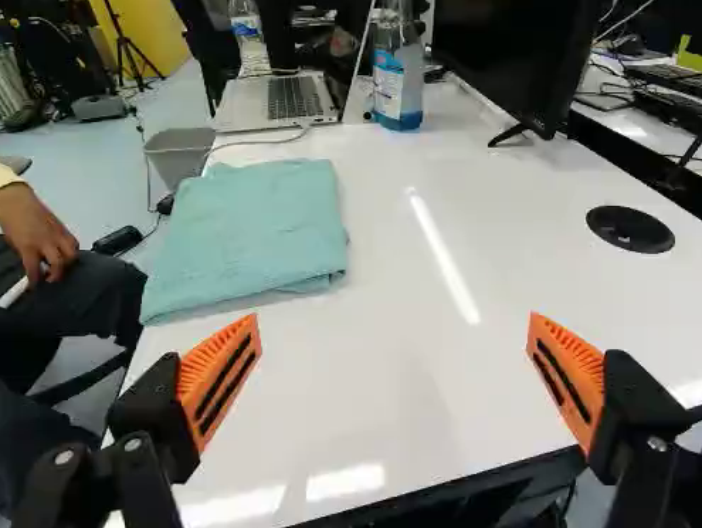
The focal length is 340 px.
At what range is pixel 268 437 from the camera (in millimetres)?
222

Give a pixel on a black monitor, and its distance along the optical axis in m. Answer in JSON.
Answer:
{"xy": [524, 2], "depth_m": 0.434}

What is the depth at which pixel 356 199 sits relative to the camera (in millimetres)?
428

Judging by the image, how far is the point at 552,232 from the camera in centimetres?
35.5

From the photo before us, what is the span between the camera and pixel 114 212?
1.93 metres

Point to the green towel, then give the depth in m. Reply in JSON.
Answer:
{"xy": [250, 234], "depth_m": 0.372}

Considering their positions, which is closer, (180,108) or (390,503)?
(390,503)

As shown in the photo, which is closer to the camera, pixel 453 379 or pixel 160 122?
pixel 453 379

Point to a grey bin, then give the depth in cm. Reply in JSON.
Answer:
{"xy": [179, 154], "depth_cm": 156.2}

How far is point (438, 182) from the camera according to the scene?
0.45m

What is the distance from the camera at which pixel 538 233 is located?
35.5cm

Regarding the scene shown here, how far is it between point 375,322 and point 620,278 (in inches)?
9.37

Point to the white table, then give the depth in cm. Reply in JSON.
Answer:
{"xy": [389, 392], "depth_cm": 23.3}

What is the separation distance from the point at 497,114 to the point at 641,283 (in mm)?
464

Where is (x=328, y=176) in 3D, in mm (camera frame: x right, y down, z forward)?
(-29, -116, 452)

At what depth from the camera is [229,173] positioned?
1.541 feet

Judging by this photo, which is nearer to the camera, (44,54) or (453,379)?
(453,379)

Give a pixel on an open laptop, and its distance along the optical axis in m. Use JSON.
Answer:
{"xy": [278, 104], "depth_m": 0.682}

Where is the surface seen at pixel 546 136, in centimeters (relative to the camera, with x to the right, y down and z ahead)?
(27.3, -17.7, 44.0)

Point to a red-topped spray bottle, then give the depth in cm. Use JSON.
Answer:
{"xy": [399, 81], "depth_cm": 53.2}

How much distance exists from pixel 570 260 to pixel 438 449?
0.23 m

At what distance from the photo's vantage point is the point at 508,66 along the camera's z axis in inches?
19.75

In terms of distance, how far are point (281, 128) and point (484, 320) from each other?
503 millimetres
